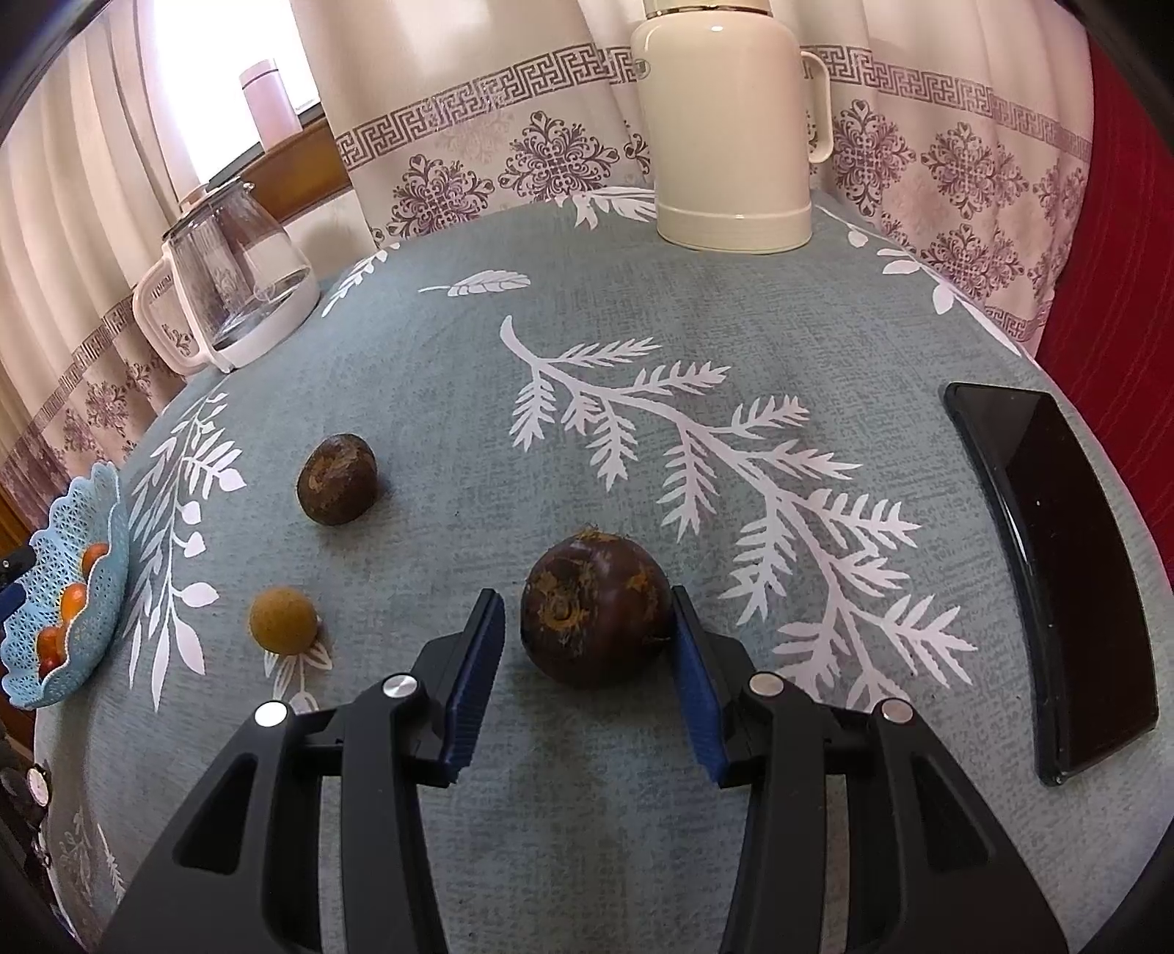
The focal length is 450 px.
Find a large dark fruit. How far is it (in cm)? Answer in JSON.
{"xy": [596, 610], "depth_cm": 10.5}
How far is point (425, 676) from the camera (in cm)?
8.3
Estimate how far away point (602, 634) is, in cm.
10.3
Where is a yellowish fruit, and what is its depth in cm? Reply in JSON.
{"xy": [283, 621], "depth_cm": 13.1}
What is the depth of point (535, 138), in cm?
41.8
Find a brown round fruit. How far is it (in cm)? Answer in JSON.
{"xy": [340, 475], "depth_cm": 17.0}
